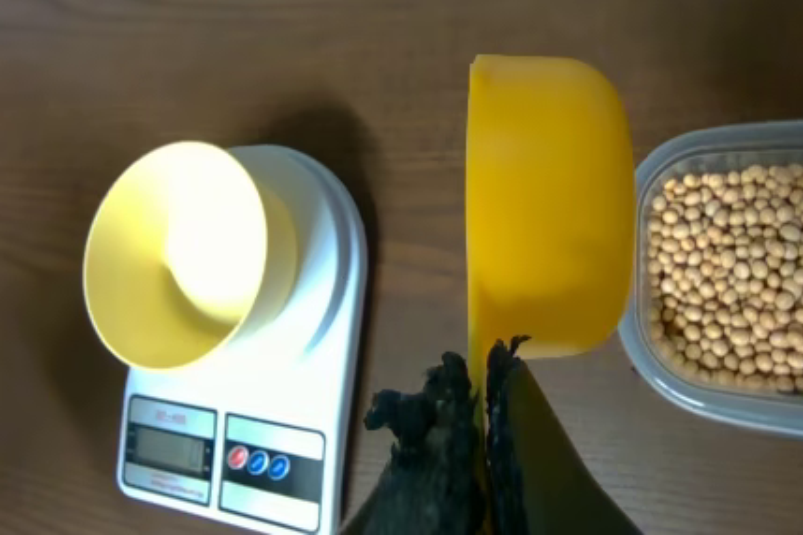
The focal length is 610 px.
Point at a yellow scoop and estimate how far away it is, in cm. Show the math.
Position in the image: (549, 201)
Opposite edges: (550, 58), (550, 356)
Span in pixels = 356 - 58 = 298 px
Actual span ≈ 5.6 cm
Distance = focal length · actual span / span in pixels = 610 · 5.6 / 298 = 11.5 cm
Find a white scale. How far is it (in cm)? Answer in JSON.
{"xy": [233, 444], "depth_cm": 35.0}
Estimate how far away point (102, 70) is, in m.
0.477
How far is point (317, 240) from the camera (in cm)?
34.0
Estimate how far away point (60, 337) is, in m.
0.432
